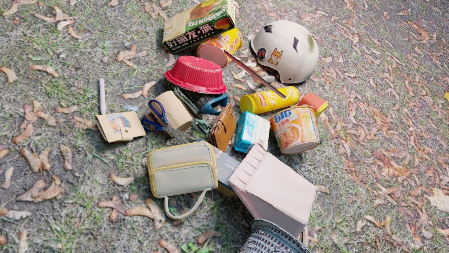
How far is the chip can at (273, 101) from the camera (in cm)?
107.5
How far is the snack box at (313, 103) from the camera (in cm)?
112.2
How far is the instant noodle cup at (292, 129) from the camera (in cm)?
99.8
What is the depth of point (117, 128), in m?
0.823
